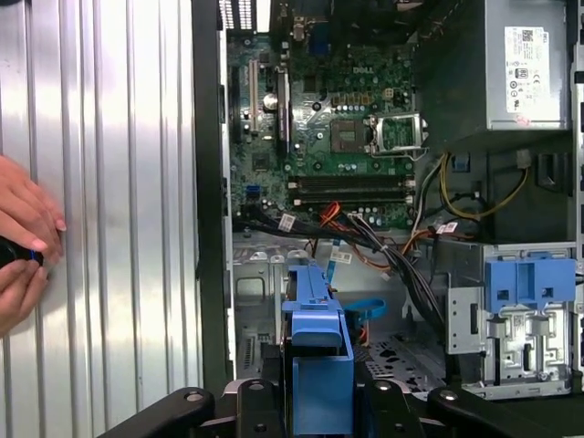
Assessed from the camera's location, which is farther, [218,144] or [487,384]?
[487,384]

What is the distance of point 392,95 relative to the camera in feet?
1.482

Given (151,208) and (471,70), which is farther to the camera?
(151,208)

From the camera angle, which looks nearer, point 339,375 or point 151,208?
point 339,375

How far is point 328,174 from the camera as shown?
1.501ft

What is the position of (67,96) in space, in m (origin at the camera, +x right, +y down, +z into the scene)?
(-0.277, -0.158, 0.447)

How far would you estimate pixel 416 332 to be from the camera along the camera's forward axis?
47.6 cm

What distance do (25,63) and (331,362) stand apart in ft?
1.733

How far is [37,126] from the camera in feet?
1.461

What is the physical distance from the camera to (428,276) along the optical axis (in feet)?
1.325

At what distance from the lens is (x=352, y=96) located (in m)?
0.457

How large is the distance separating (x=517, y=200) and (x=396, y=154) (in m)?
0.151

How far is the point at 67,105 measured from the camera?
1.469ft

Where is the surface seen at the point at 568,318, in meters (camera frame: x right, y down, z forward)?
(0.261, 0.090, 0.336)

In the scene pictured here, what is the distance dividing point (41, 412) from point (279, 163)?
17.15 inches

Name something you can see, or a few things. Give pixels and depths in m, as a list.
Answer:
- disk [318, 360]: 0.121 m

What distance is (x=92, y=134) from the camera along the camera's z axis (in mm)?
451

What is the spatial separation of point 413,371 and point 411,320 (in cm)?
11.2
